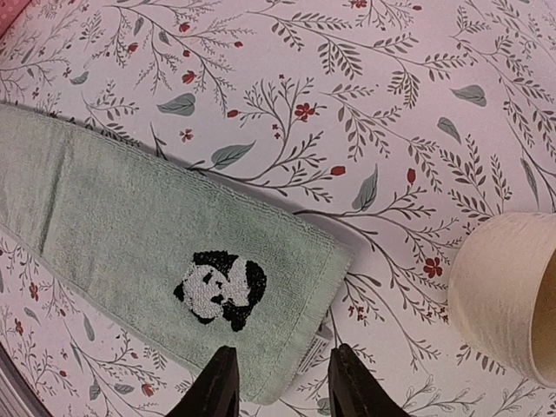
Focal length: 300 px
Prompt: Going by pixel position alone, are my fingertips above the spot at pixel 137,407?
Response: yes

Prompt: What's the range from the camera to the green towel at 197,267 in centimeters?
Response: about 19.8 cm

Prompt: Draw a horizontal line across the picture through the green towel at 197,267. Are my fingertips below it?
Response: yes

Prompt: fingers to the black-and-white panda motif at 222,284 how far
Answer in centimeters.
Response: about 11.0 cm

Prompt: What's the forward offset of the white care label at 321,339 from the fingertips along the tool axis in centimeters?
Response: about 6.6 cm

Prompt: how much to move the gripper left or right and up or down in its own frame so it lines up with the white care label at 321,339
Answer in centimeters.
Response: right 2.7 cm / down 7.1 cm

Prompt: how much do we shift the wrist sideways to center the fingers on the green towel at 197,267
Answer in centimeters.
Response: left 5.8 cm

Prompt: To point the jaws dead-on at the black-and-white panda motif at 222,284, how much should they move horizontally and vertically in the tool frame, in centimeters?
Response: left 4.0 cm / down 4.5 cm

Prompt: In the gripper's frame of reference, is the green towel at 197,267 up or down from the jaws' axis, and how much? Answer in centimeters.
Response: down 3.5 cm

